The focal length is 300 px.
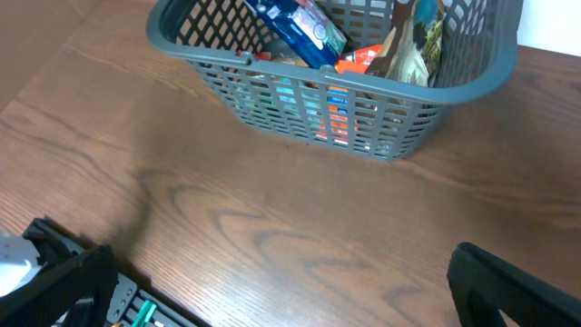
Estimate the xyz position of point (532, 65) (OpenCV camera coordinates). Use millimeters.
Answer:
(482, -190, 575)

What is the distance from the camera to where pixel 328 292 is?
1.569 feet

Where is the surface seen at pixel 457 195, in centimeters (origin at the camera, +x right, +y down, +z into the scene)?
(29.2, 5.7, 50.3)

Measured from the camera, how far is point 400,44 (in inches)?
15.62

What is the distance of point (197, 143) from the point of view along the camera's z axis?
24.90 inches

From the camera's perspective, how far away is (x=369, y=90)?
0.301 meters

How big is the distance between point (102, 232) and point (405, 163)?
60.8 cm

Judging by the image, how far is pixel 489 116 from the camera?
548mm

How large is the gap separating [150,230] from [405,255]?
47.1 centimetres

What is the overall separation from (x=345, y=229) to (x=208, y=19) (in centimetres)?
41.4

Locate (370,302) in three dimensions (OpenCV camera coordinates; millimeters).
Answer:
(131, 221, 461)

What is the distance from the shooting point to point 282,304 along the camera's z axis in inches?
19.01

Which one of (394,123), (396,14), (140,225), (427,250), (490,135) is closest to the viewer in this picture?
(394,123)

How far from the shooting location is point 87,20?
87.0 centimetres

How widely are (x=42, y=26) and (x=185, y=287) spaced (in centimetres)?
80.8

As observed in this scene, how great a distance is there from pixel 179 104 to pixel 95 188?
25.7 cm

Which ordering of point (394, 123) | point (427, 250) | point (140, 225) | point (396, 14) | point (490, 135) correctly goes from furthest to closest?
point (140, 225), point (490, 135), point (427, 250), point (396, 14), point (394, 123)

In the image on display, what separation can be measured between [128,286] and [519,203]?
0.679m

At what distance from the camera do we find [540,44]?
0.580 m

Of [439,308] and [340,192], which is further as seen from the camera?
[340,192]

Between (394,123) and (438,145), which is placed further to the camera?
(438,145)

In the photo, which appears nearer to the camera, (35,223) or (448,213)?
(448,213)

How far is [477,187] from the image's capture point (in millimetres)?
502
